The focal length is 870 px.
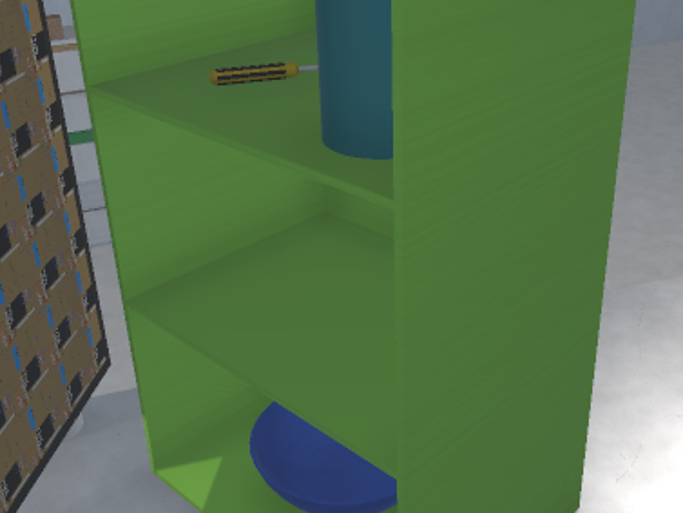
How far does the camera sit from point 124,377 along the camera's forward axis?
6.699 ft

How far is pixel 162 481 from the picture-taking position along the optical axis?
0.800 m

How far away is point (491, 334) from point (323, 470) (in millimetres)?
304

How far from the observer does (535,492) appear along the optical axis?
667mm

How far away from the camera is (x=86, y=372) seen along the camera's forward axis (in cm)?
72.8

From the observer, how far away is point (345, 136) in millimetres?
491

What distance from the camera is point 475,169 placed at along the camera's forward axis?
472 millimetres

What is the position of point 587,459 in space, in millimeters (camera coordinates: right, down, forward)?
(228, 187, 796)

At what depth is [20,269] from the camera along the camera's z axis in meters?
0.616

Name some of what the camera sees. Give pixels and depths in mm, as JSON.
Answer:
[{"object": "screwdriver", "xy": [256, 73], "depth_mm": 621}]

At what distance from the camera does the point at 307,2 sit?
2.458ft

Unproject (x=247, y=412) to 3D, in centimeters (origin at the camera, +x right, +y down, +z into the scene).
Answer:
(-9.1, 15.3, 86.6)
